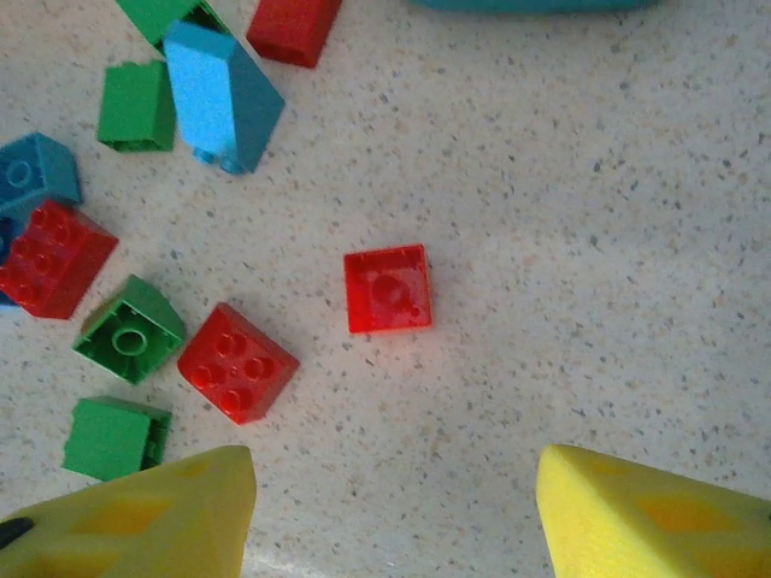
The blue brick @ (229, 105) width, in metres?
That'd be about 0.047 m.
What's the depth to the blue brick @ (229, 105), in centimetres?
It's about 19.1 cm away.
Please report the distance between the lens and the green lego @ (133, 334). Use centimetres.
Roughly 21.1 cm from the viewpoint.
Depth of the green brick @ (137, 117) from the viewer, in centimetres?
The depth is 22.2 cm.
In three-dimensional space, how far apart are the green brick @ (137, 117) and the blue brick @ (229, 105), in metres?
Just about 0.063 m.
